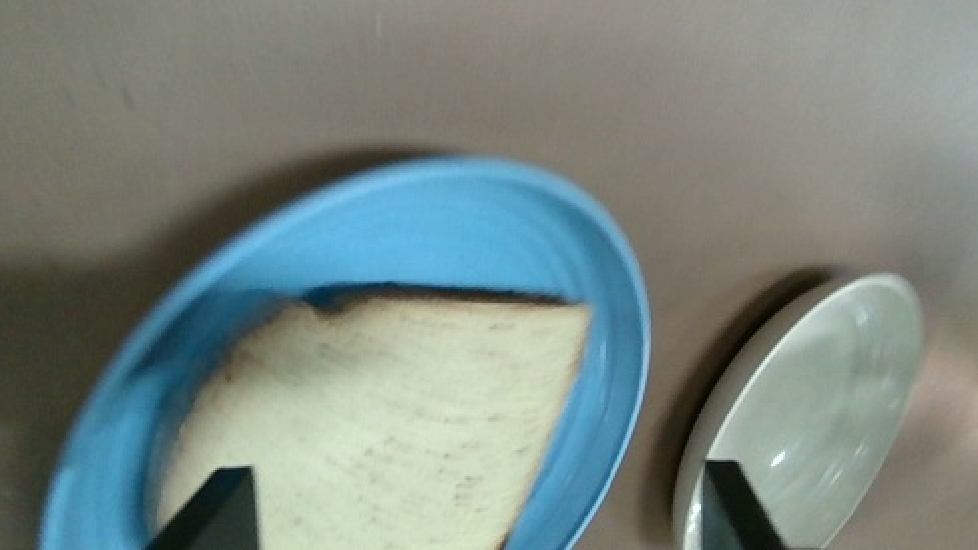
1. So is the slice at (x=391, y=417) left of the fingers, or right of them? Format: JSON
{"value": "left"}
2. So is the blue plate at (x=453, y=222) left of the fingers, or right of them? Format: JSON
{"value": "left"}
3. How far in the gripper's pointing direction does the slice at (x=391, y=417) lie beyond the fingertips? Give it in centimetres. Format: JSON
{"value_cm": 6.7}
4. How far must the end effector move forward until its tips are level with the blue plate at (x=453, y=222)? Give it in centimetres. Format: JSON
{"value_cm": 8.4}
